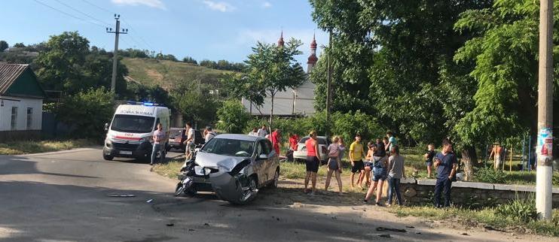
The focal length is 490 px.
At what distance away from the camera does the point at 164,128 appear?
21.3m

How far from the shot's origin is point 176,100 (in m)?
68.9

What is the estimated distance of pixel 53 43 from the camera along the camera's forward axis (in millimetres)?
56625

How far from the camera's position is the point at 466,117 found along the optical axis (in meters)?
13.2

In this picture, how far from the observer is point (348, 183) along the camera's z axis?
15.9 meters

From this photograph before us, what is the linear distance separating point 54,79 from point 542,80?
177ft

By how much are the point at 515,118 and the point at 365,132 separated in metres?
13.8

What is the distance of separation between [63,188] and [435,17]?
11.9 metres

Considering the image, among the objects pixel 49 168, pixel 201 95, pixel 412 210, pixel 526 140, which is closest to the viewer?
pixel 412 210

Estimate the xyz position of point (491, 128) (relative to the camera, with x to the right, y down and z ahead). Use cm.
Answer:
(557, 19, 1276)

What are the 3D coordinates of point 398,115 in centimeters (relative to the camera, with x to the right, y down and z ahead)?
(416, -20, 1705)

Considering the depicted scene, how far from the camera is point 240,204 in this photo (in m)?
10.2

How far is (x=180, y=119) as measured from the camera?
6988cm

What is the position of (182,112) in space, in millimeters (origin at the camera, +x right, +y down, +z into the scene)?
(-13243, -1185, 66500)

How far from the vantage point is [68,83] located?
53156 mm

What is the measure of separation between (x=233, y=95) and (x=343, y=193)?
581 inches

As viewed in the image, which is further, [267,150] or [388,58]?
[388,58]

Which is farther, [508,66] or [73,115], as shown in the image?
[73,115]

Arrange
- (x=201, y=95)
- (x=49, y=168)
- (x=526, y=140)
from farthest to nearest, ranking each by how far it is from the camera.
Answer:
(x=201, y=95)
(x=526, y=140)
(x=49, y=168)

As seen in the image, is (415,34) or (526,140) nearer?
(415,34)

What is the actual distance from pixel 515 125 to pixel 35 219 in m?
12.0

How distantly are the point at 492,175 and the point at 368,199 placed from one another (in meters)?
5.47

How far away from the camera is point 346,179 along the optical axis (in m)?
16.8
